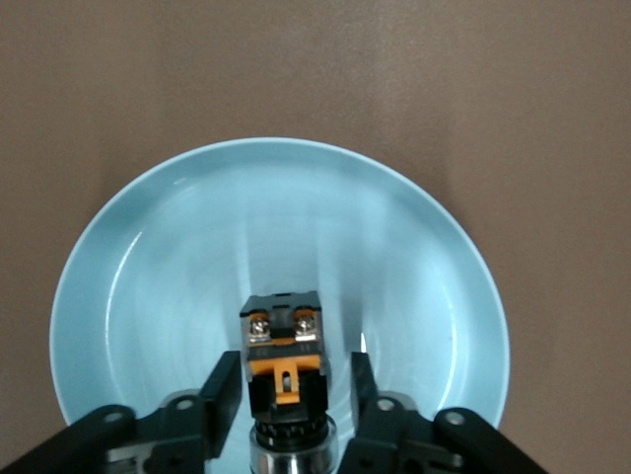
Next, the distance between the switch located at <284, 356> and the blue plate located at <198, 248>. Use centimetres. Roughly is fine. Close to 6cm.
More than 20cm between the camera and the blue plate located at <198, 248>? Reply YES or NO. NO
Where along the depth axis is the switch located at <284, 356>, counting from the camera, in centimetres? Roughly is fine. Close to 13cm.
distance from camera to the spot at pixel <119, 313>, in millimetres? Looks like 168mm.
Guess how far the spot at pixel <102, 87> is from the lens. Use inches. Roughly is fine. Close to 6in.
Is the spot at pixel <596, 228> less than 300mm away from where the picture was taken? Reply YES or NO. YES
